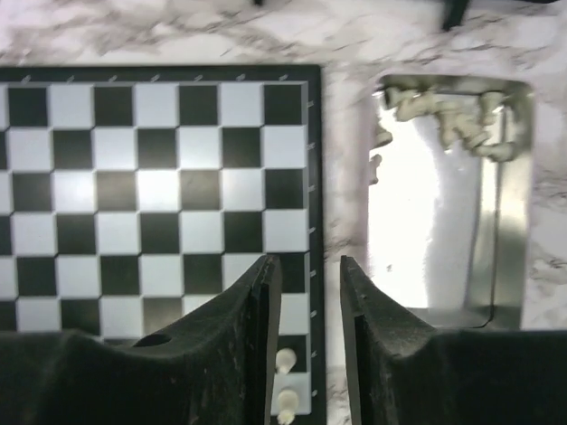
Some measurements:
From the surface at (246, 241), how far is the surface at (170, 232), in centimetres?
5.8 cm.
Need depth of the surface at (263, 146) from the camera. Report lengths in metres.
0.300 m.
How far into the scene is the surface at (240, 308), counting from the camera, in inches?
3.7 in.
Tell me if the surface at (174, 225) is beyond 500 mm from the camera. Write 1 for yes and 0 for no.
0
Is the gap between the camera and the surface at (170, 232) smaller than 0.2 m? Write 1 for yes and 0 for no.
0
